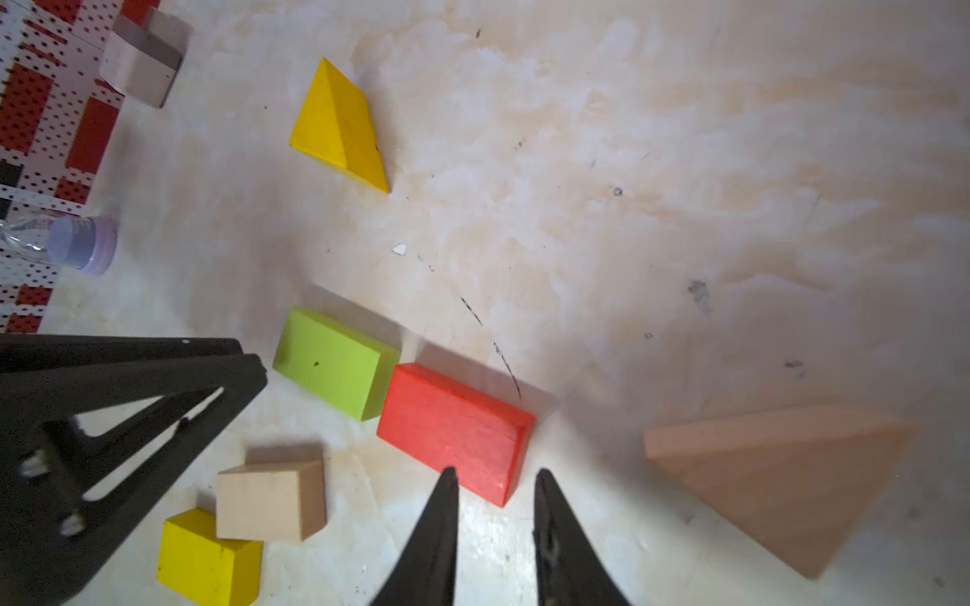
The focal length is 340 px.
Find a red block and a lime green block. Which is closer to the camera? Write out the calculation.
Red block: pixel (442, 421), depth ≈ 13.1 cm
Lime green block: pixel (328, 356), depth ≈ 15.8 cm
Comparison: 13.1 < 15.8
Closer: red block
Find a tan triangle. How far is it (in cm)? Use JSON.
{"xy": [789, 472], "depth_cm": 8.1}
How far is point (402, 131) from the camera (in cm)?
17.5
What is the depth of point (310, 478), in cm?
16.3
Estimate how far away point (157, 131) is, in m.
0.27
